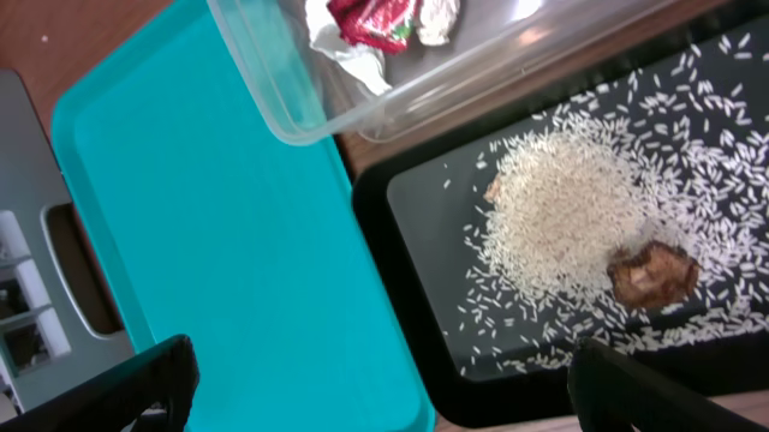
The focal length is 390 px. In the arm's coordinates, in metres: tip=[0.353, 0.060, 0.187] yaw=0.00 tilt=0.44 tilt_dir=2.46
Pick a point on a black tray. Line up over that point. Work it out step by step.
Black tray: pixel (716, 366)
Going straight down, the gripper lands at: (475, 223)
Error right in the image ≈ 0.146 m
Error up in the image ≈ -0.078 m
Image right, in the arm's axes = (cos(yaw), sin(yaw)) = (cos(0.00), sin(0.00)) = (1.000, 0.000)
Image up, in the arm's axes = (-sin(yaw), cos(yaw)) = (0.000, 1.000)
Move = error right × image right + error up × image up = 0.146 × (1.000, 0.000) + (-0.078) × (0.000, 1.000) = (0.146, -0.078) m
New position = tip + move = (0.353, 0.060) + (0.146, -0.078) = (0.499, -0.018) m
Distance to move = √(0.146² + (-0.078)²) = 0.166 m
Already lined up (within 0.02 m)? 0.166 ≥ 0.02, so no
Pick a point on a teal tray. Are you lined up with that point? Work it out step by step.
Teal tray: pixel (212, 204)
Going straight down, the gripper lands at: (475, 223)
Error right in the image ≈ -0.238 m
Error up in the image ≈ 0.001 m
Image right, in the arm's axes = (cos(yaw), sin(yaw)) = (cos(0.00), sin(0.00)) = (1.000, 0.000)
Image up, in the arm's axes = (-sin(yaw), cos(yaw)) = (0.000, 1.000)
Move = error right × image right + error up × image up = -0.238 × (1.000, 0.000) + 0.001 × (0.000, 1.000) = (-0.238, 0.001) m
New position = tip + move = (0.353, 0.060) + (-0.238, 0.001) = (0.115, 0.061) m
Distance to move = √((-0.238)² + 0.001²) = 0.238 m
Lined up (within 0.02 m)? 0.238 ≥ 0.02, so no
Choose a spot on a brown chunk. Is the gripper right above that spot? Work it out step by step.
Brown chunk: pixel (655, 276)
Going straight down, the gripper lands at: (475, 223)
Error right in the image ≈ 0.104 m
Error up in the image ≈ -0.020 m
Image right, in the arm's axes = (cos(yaw), sin(yaw)) = (cos(0.00), sin(0.00)) = (1.000, 0.000)
Image up, in the arm's axes = (-sin(yaw), cos(yaw)) = (0.000, 1.000)
Move = error right × image right + error up × image up = 0.104 × (1.000, 0.000) + (-0.020) × (0.000, 1.000) = (0.104, -0.020) m
New position = tip + move = (0.353, 0.060) + (0.104, -0.020) = (0.457, 0.040) m
Distance to move = √(0.104² + (-0.020)²) = 0.106 m
Lined up (within 0.02 m)? 0.106 ≥ 0.02, so no
